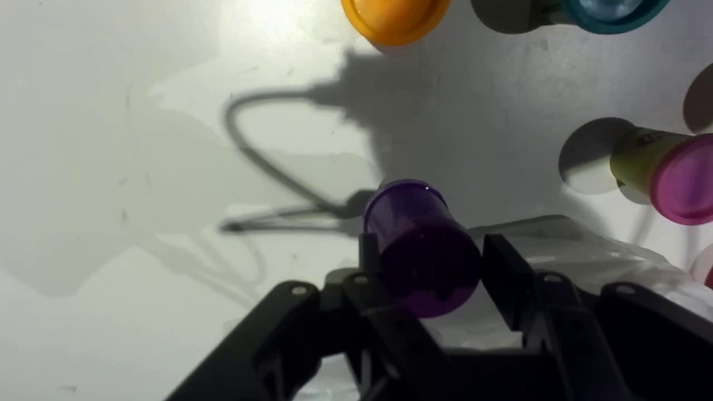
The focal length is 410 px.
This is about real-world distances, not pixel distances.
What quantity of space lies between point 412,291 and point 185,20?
7.85 inches

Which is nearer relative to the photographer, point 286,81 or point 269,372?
point 269,372

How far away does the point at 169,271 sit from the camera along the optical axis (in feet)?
0.979

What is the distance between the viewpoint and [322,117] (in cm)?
25.7

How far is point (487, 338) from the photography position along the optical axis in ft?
0.782

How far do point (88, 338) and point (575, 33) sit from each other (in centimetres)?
40.5

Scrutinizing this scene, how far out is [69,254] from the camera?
293 millimetres

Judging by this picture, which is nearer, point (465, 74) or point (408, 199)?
point (408, 199)

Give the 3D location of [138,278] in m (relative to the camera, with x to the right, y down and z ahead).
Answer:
(-0.161, 0.056, 0.301)

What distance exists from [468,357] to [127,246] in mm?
273

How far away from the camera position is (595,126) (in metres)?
0.261

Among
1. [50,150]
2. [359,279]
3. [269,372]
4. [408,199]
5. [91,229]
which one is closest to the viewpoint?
[269,372]

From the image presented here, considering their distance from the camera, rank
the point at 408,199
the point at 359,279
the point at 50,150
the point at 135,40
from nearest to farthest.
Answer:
the point at 359,279 → the point at 408,199 → the point at 135,40 → the point at 50,150

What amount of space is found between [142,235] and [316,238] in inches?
4.80

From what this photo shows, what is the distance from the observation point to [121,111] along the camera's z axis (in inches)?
10.03

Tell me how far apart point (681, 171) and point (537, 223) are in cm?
8.5

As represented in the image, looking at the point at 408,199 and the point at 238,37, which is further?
the point at 238,37

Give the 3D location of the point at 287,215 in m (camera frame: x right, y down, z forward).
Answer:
(-0.049, 0.009, 0.283)

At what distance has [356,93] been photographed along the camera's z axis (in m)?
0.252

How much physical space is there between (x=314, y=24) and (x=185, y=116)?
0.098 meters

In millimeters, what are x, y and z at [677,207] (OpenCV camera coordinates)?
(175, 2, 225)

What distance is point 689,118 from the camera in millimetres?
260

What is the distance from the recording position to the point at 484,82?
25.0 cm
